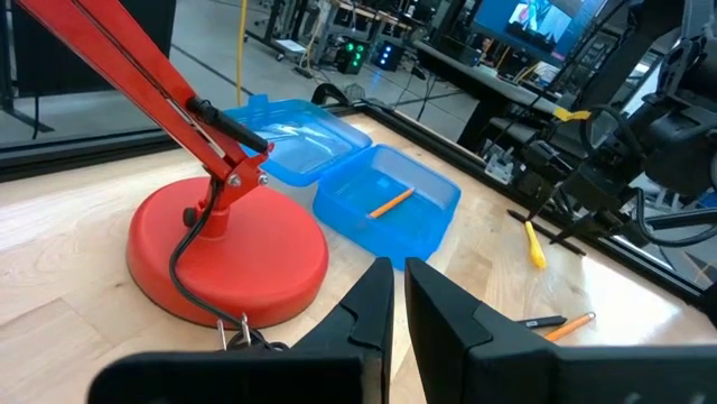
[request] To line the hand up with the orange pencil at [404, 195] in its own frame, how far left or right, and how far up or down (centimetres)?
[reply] 4.7 centimetres to the right, then 10.0 centimetres down
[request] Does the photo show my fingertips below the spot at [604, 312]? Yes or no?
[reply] no
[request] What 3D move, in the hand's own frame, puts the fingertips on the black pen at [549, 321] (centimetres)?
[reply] 19.0 centimetres to the right, then 19.2 centimetres down, then 22.4 centimetres forward
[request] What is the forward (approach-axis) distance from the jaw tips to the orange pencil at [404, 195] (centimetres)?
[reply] 37.1 centimetres
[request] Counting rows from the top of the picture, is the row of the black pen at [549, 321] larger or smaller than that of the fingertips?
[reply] larger
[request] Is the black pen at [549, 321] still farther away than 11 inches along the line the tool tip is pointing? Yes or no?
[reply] no
